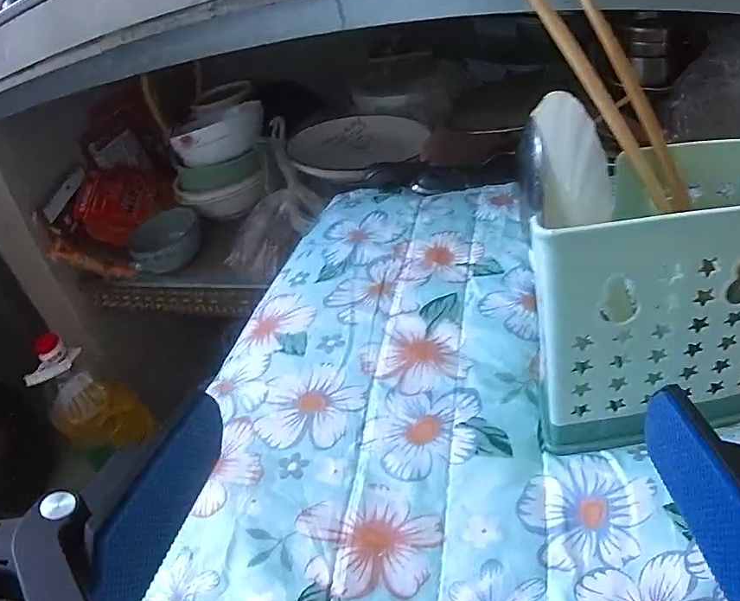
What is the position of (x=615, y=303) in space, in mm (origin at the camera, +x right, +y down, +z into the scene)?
(103, 2, 208)

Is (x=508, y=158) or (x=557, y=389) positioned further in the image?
(x=508, y=158)

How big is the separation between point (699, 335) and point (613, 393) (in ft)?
0.175

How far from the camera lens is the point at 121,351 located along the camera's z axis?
87.8cm

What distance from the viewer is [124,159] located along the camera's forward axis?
0.863 m

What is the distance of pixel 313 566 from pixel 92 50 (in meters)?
0.451

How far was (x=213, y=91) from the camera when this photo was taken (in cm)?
100.5

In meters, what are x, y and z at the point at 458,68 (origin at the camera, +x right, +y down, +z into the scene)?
(0.132, -0.356, 0.755)

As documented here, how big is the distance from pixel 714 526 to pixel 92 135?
0.974 m

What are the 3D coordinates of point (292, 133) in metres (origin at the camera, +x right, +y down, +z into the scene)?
(-0.120, -0.247, 0.765)

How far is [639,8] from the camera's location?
1.035 ft

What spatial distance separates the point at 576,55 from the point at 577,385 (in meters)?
0.156

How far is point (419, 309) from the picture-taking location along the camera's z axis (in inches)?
14.70

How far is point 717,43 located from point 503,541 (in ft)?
1.929

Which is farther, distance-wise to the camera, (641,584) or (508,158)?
(508,158)

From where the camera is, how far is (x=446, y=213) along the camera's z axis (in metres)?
0.458

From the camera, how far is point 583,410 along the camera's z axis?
0.256 m

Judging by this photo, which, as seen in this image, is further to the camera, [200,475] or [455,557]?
[455,557]

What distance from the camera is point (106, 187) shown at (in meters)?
0.792

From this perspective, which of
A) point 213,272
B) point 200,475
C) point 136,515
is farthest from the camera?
point 213,272

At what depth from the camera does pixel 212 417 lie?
0.111 meters

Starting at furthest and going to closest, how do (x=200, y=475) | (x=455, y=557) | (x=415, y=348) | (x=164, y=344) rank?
(x=164, y=344), (x=415, y=348), (x=455, y=557), (x=200, y=475)

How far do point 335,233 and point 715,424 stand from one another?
1.124 ft
